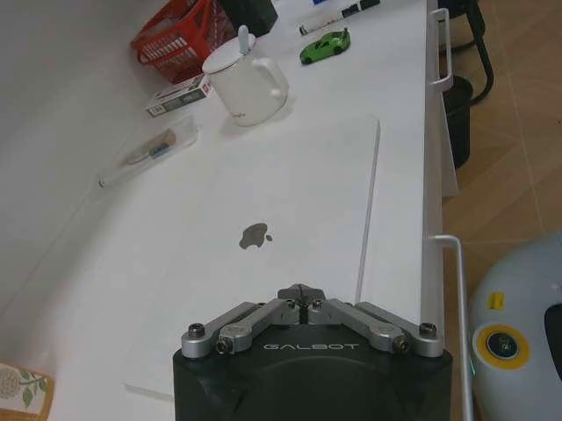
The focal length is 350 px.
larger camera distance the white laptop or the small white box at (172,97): the small white box
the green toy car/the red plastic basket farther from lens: the red plastic basket
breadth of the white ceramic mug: 9 cm
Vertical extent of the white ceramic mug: 9 cm
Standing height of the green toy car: 2 cm
